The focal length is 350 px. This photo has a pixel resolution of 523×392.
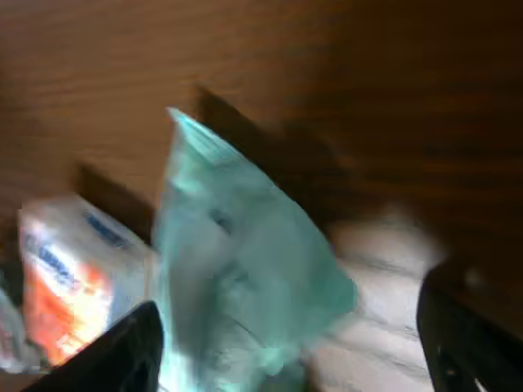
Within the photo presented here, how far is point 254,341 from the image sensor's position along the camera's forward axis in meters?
0.081

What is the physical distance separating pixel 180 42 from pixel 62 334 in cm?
12.2

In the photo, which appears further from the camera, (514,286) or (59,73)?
(59,73)

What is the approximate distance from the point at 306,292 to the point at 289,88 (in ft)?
0.184

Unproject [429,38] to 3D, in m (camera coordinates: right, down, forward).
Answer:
(0.039, -0.036, 0.079)

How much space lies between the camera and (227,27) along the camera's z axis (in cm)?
10.6

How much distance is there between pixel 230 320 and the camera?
3.27 inches

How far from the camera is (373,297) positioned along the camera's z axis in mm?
102

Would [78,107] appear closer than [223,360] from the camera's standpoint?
No

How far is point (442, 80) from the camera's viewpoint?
79 mm

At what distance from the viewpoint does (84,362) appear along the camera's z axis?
0.218 ft

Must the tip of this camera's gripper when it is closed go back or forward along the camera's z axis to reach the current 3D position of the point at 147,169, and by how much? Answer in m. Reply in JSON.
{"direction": "forward", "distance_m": 0.044}

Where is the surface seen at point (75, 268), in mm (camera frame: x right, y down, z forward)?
(-67, 26, 131)

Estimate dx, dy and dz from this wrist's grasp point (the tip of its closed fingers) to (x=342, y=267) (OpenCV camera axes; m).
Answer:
(0.019, -0.013, 0.010)

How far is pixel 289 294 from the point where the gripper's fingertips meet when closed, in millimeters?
20

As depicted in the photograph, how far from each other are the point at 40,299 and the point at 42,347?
0.103 ft

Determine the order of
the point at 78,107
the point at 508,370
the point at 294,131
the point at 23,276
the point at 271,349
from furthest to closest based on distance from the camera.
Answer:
the point at 23,276, the point at 78,107, the point at 294,131, the point at 271,349, the point at 508,370

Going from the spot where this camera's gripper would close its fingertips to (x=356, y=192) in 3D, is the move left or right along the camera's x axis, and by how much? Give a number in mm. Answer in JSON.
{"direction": "right", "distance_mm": 22}

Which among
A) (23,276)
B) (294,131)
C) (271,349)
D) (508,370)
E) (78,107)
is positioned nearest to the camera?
(508,370)

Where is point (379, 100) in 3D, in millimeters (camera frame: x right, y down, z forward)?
(30, -24, 88)

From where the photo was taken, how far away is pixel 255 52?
103mm

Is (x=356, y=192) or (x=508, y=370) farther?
(x=356, y=192)

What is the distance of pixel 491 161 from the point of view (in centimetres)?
7.8

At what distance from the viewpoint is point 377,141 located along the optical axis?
0.297ft

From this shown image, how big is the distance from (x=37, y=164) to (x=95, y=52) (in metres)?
0.075

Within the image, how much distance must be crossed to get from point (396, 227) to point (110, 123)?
0.377ft

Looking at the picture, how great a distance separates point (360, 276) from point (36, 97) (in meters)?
0.162
